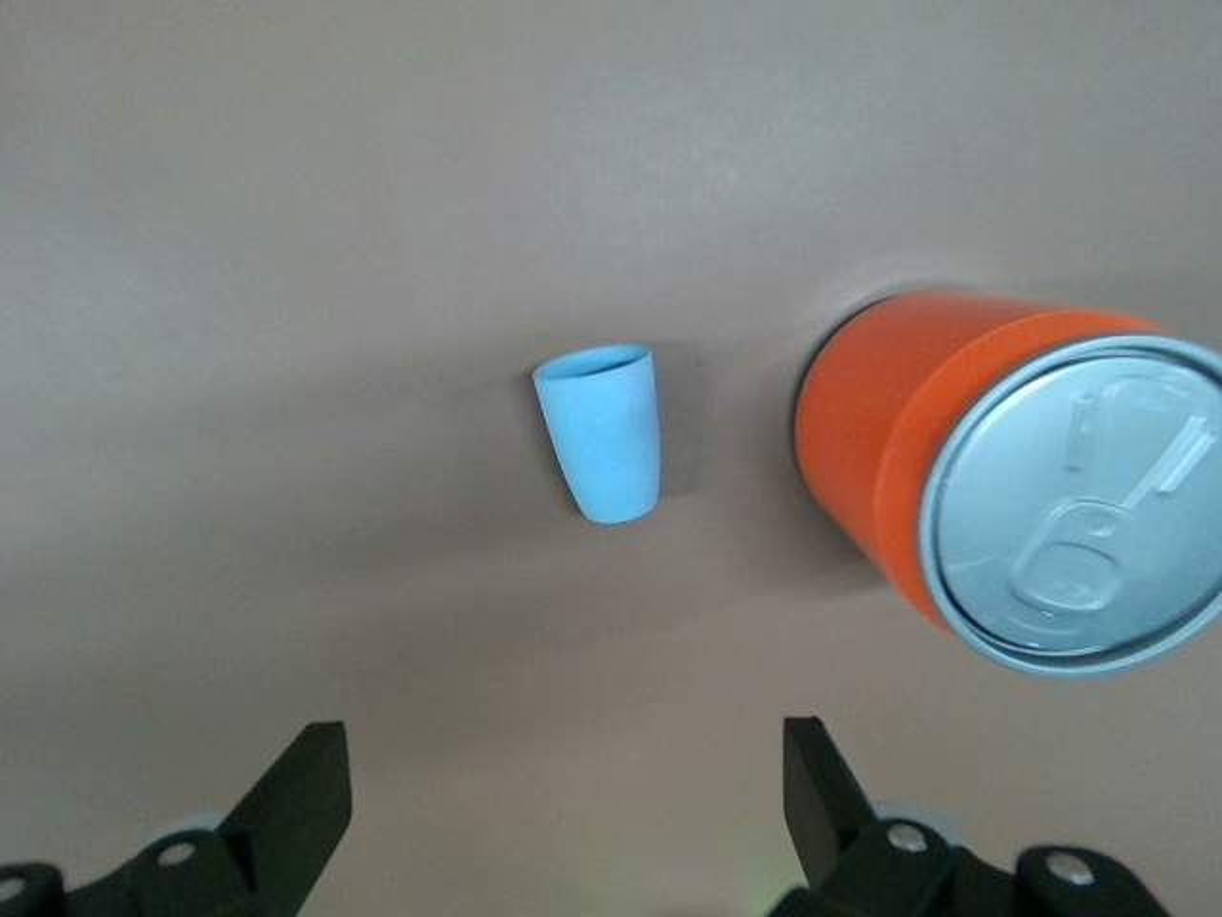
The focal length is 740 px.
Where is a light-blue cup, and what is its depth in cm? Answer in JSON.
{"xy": [596, 392], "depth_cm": 45.0}
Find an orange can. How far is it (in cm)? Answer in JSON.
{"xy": [1012, 449], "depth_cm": 32.7}
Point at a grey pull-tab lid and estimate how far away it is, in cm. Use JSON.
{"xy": [1072, 507], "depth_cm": 33.4}
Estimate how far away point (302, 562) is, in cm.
55.6
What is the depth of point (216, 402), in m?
0.522
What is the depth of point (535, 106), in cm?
47.0
